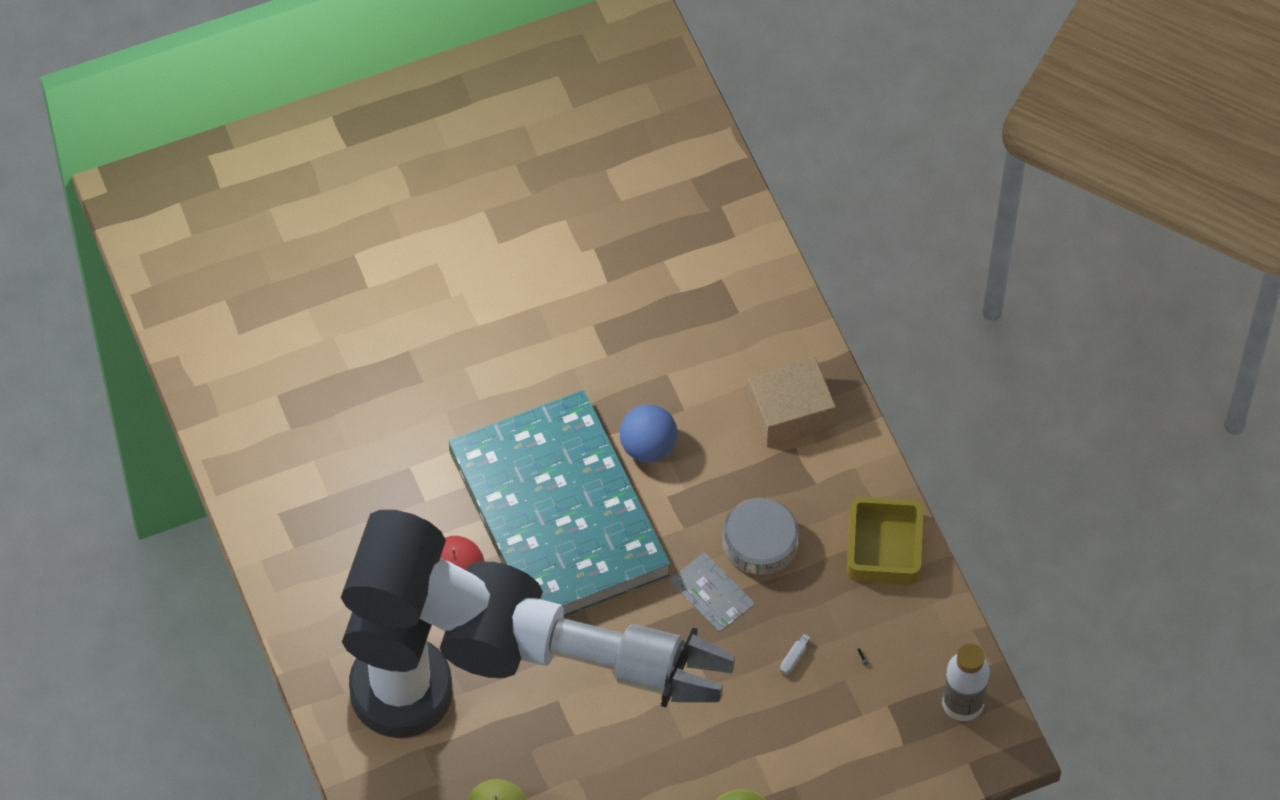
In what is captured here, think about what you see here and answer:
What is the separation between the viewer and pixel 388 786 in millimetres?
4643

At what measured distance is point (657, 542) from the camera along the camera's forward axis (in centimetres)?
476.1

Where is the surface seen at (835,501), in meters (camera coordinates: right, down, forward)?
(0.223, 0.116, 4.821)

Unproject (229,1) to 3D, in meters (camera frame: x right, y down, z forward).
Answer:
(-0.609, -0.591, 6.281)

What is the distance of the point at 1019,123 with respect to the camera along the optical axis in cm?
563.3

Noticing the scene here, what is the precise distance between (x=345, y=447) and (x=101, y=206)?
442 mm

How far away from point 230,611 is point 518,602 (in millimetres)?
1388

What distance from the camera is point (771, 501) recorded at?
478.1 cm

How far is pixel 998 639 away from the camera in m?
5.768

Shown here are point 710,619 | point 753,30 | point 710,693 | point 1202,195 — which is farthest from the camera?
point 753,30

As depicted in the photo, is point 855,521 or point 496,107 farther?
point 496,107

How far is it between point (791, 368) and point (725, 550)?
9.15 inches

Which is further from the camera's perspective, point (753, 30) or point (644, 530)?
point (753, 30)

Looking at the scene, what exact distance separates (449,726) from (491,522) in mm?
245

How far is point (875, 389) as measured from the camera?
5.960 m

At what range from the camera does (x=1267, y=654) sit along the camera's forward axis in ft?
18.895

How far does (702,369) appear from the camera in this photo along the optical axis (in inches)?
193.12
